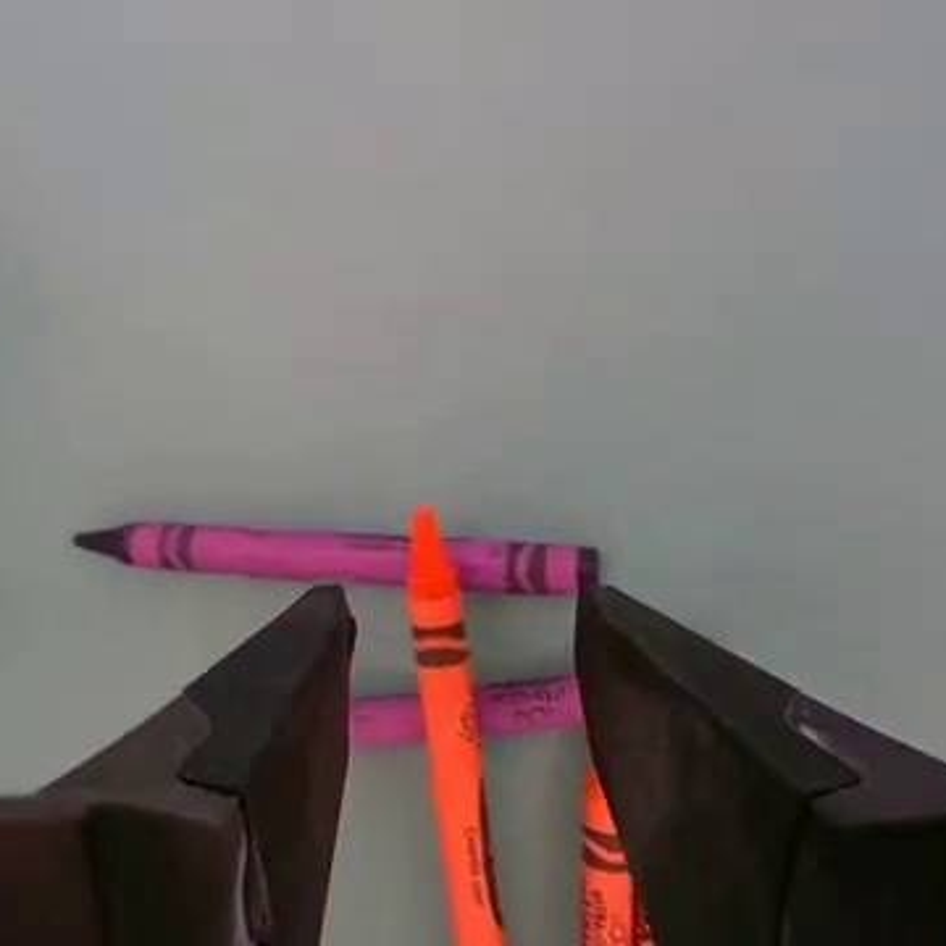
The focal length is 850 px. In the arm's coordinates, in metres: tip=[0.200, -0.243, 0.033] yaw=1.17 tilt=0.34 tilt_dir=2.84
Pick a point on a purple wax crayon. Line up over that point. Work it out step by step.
Purple wax crayon: pixel (529, 705)
Going straight down, the gripper lands at: (452, 596)
Gap right in the image: about 0.013 m
Gap up in the image: about -0.018 m
Image right, in the arm's axes = (cos(yaw), sin(yaw)) = (cos(1.17), sin(1.17)) = (0.390, 0.921)
Image up, in the arm's axes = (-sin(yaw), cos(yaw)) = (-0.921, 0.390)
Move = gap right * image right + gap up * image up = 0.013 * (0.390, 0.921) + (-0.018) * (-0.921, 0.390) = (0.022, 0.005) m
New position = tip + move = (0.200, -0.243) + (0.022, 0.005) = (0.222, -0.238) m
Length of the move = sqrt(0.022^2 + 0.005^2) = 0.023 m
Lined up to begin with (within 0.02 m)? 0.023 >= 0.02, so no
